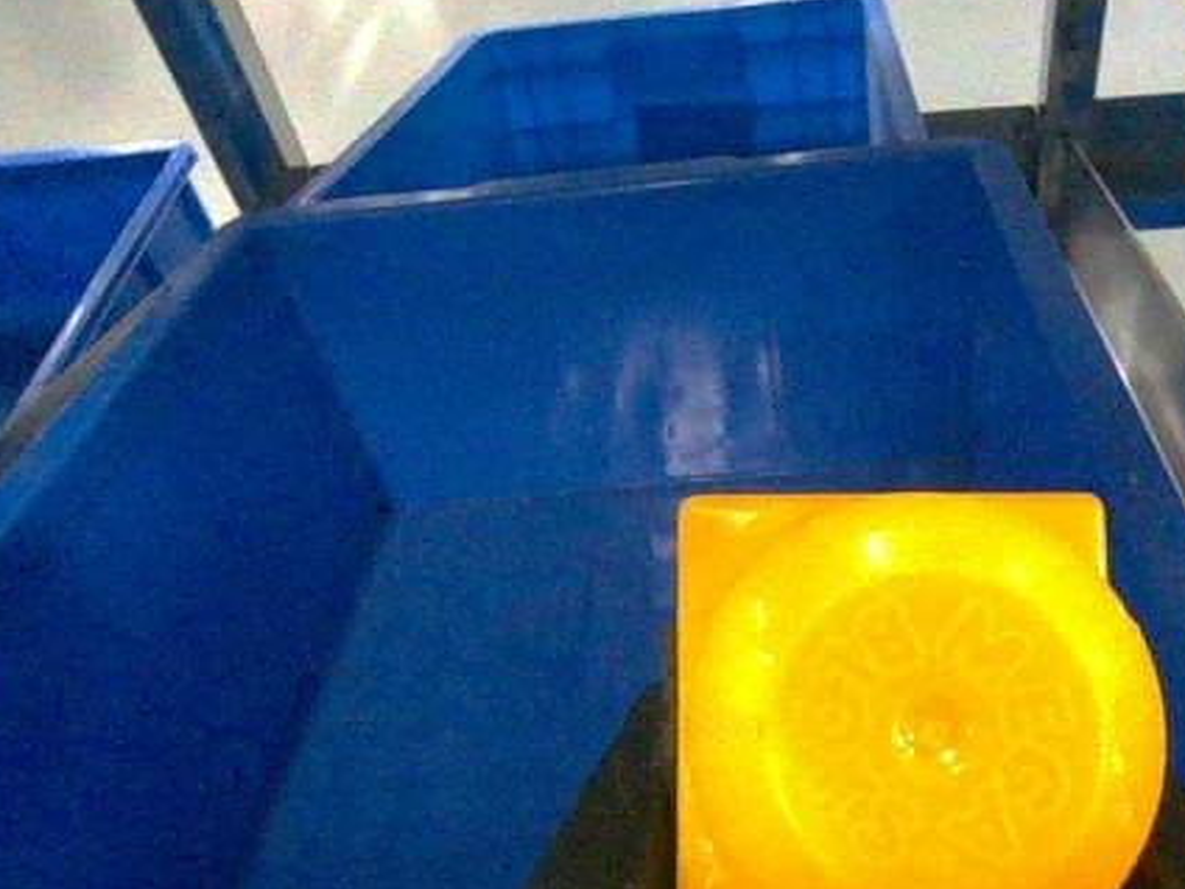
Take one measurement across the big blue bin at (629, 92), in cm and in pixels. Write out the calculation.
Real span ~ 33.4 cm
Edges: (384, 119), (901, 63)
Span in pixels = sqrt((901 - 384)**2 + (119 - 63)**2) = 520 px
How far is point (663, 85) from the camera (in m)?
0.916
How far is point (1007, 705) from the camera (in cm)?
6.5
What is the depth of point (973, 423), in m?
0.514
